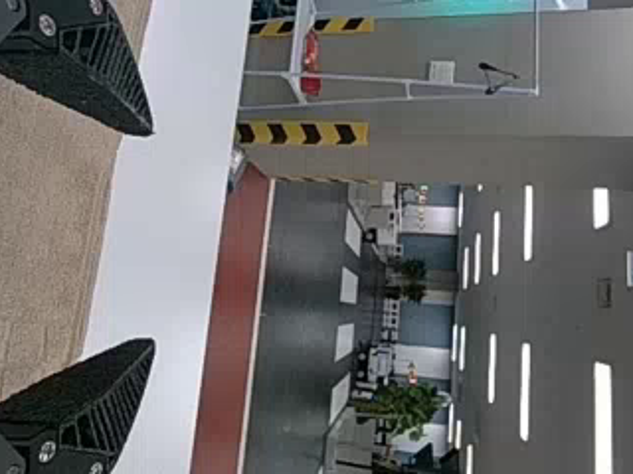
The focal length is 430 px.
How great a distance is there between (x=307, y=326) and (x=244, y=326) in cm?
189.3

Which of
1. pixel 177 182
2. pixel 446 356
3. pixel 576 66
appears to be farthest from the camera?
pixel 446 356

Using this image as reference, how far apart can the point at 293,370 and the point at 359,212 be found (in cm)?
421.5

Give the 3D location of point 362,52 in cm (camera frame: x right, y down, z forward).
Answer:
(25.4, -101.2, 233.5)

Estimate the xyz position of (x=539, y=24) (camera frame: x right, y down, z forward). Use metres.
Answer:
(1.134, -1.085, 2.153)

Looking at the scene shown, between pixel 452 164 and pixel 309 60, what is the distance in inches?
40.27

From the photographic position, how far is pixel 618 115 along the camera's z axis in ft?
6.512

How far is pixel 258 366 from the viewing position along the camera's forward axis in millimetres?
3363

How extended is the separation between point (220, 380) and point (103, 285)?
2585 mm

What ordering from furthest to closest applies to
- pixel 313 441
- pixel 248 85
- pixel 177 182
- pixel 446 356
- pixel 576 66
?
1. pixel 446 356
2. pixel 313 441
3. pixel 248 85
4. pixel 576 66
5. pixel 177 182

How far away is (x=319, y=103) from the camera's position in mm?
2250

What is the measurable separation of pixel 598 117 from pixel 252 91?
5.801 feet

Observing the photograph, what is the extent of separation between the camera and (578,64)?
2.069 metres

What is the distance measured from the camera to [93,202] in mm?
359

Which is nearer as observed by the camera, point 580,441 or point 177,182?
point 177,182

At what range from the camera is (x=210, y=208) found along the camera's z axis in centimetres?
57.5

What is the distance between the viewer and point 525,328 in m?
6.154

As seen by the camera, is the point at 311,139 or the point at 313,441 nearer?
the point at 311,139

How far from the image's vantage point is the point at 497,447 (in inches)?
286.12

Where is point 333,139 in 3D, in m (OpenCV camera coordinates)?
(0.091, -0.529, 2.317)

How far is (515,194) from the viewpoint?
7.374 meters

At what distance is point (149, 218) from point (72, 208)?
117mm

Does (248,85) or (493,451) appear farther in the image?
(493,451)
